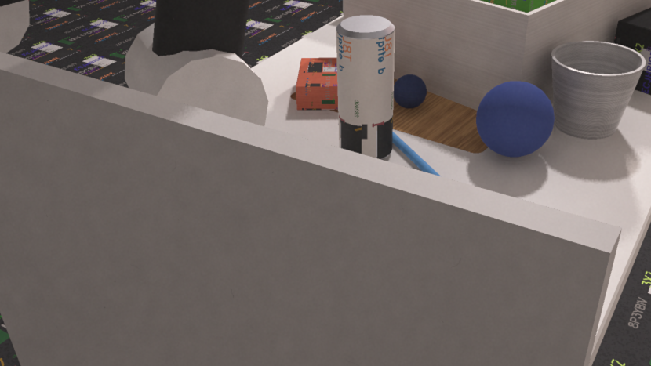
### Find the depth of the cup at [591, 93]. I need it in cm.
67.5 centimetres

### The point at [635, 277] and the can at [365, 85]: which of them is farther from the lens?
The point at [635, 277]

### what is distance between the can at [365, 85] and the cup at [591, 93]
I need it in cm.
22.4 centimetres

